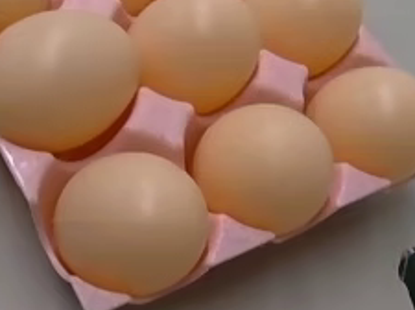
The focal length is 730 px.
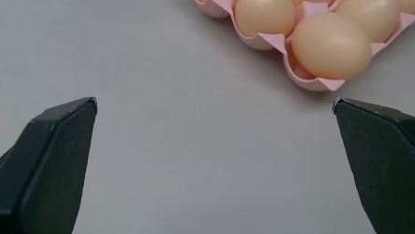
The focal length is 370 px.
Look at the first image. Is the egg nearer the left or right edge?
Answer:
Left.
